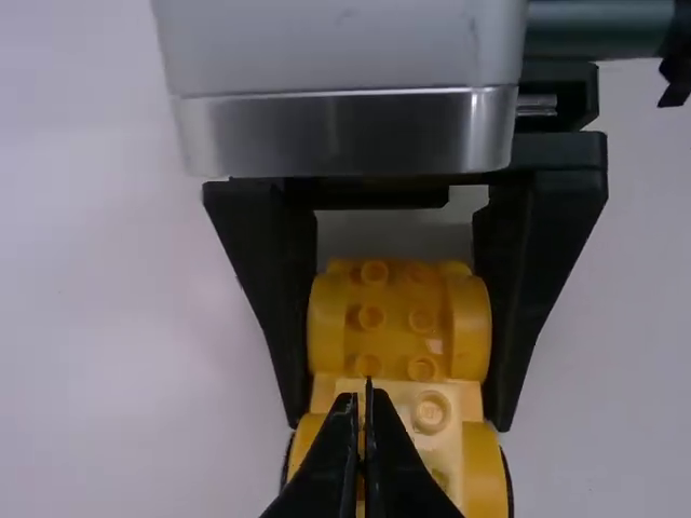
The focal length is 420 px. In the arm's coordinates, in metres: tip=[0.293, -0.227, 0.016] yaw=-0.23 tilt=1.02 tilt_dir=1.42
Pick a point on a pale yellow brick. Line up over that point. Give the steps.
Pale yellow brick: at (429, 407)
Spot straight below the gripper: (376, 452)
Error right in the picture ≈ 0.017 m
Error up in the picture ≈ 0.006 m
Picture right, in the arm's axes = (cos(yaw), sin(yaw)) = (cos(-0.23), sin(-0.23)) = (0.974, -0.228)
Picture up, in the arm's axes = (-sin(yaw), cos(yaw)) = (0.228, 0.974)
Move = error right × picture right + error up × picture up = 0.017 × (0.974, -0.228) + 0.006 × (0.228, 0.974) = (0.018, 0.002) m
Target = tip + move = (0.293, -0.227) + (0.018, 0.002) = (0.311, -0.225) m
Distance to move = √(0.018² + 0.002²) = 0.018 m
Lined up before moving (within 0.02 m)? 0.018 < 0.02, so yes
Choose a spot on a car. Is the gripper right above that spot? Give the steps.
Car: at (402, 332)
Spot straight below the gripper: (376, 452)
Error right in the picture ≈ 0.012 m
Error up in the picture ≈ 0.029 m
Picture right, in the arm's axes = (cos(yaw), sin(yaw)) = (cos(-0.23), sin(-0.23)) = (0.974, -0.228)
Picture up, in the arm's axes = (-sin(yaw), cos(yaw)) = (0.228, 0.974)
Move = error right × picture right + error up × picture up = 0.012 × (0.974, -0.228) + 0.029 × (0.228, 0.974) = (0.018, 0.026) m
Target = tip + move = (0.293, -0.227) + (0.018, 0.026) = (0.311, -0.201) m
Distance to move = √(0.018² + 0.026²) = 0.032 m
Lined up (within 0.02 m)? 0.032 ≥ 0.02, so no
